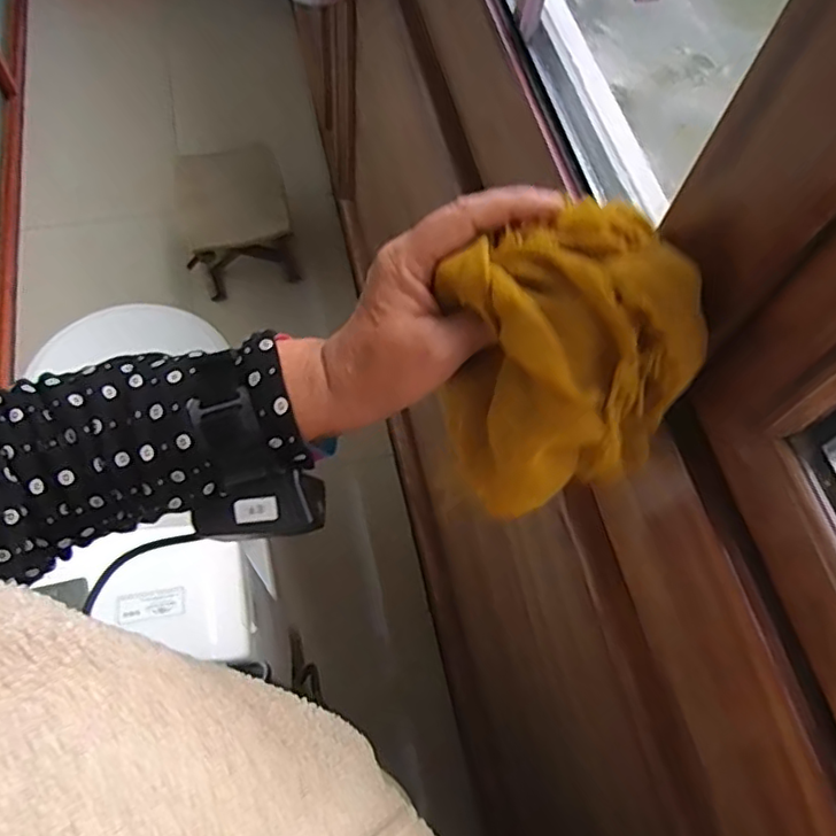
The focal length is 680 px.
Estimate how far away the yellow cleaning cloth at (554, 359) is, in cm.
32.4
